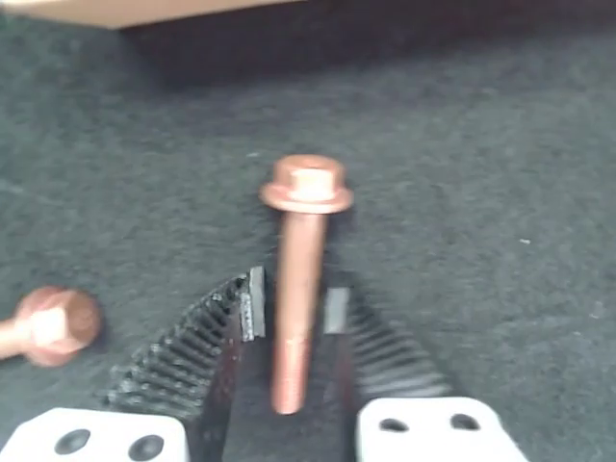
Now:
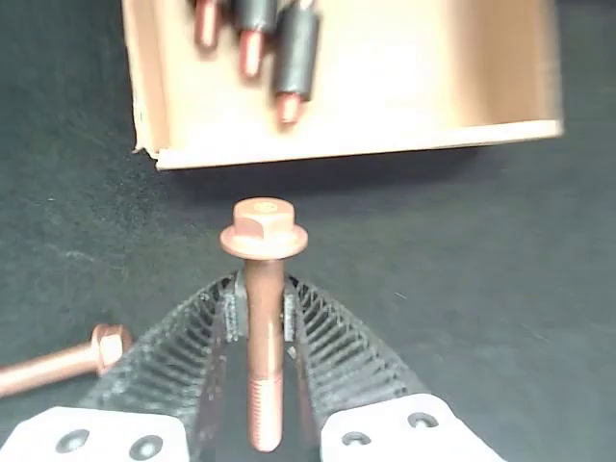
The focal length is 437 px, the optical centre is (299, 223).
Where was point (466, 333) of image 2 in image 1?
out of view
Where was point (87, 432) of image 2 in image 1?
on the gripper
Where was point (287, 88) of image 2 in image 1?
out of view
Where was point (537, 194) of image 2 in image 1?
out of view
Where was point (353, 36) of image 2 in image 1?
out of view
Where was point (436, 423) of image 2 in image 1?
on the gripper
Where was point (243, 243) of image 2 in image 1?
moved
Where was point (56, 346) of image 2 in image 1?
out of view
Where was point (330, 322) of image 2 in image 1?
on the gripper
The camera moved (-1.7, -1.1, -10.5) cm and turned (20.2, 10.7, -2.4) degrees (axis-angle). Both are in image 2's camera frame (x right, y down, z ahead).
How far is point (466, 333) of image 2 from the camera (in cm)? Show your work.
Same point in image 1: out of view, so can't triangulate
Estimated depth ≈ 20.0 cm
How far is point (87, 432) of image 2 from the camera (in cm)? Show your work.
Same point in image 1: it moves with the camera, so can't triangulate
Estimated depth ≈ 7.1 cm
